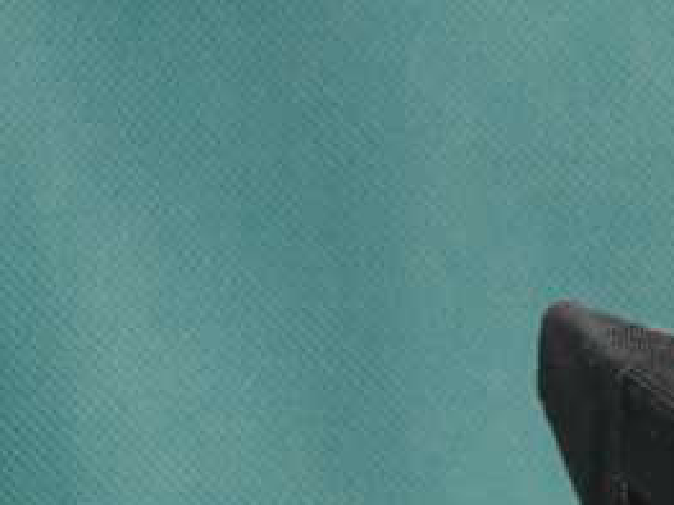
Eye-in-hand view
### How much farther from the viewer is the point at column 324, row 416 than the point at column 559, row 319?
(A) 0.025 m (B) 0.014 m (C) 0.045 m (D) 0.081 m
(D)

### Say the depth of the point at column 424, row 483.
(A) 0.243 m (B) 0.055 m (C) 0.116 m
(A)

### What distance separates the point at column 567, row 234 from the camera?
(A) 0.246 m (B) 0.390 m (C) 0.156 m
(A)

